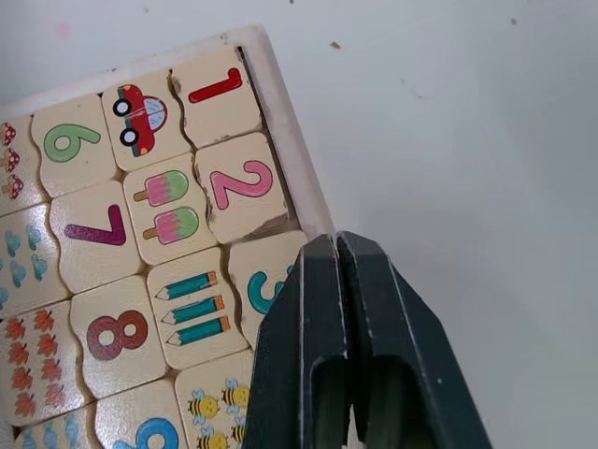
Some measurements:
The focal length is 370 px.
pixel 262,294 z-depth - 12.4 cm
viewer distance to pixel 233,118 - 13.2 cm
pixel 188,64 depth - 13.8 cm
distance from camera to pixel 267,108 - 13.5 cm
